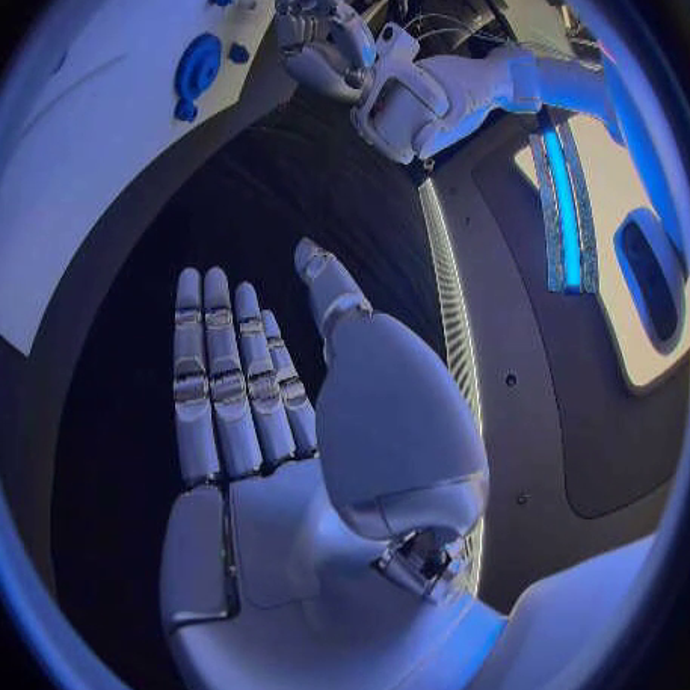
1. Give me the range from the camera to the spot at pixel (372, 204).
133 centimeters
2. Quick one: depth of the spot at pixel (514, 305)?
123 centimeters
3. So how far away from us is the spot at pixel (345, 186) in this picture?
118 centimeters
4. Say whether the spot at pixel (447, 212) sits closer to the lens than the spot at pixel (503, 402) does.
no
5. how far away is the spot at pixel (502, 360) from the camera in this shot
123 centimeters
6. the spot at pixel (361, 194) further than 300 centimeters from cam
no
